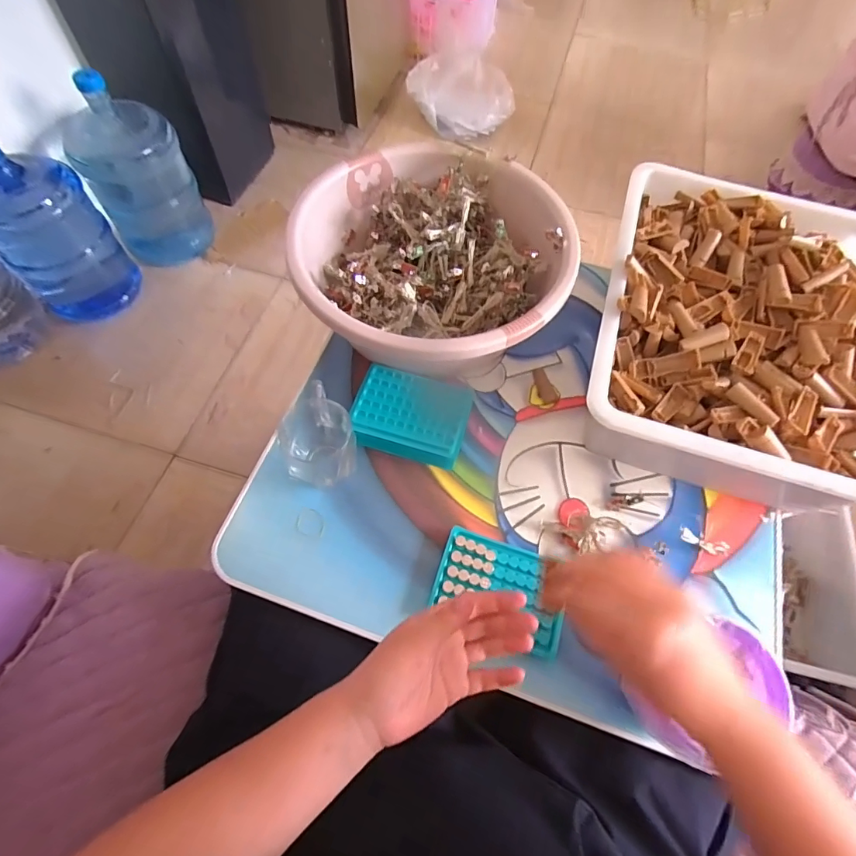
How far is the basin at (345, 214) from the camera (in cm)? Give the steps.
Opposite edges: (286, 260), (580, 260)
True size ≈ 37.1 cm
Size in the image = 580 - 286 = 294 px
Focal length ≈ 460 px
Depth = focal length * true size / size in the image = 460 * 37.1 / 294 = 58.0 cm
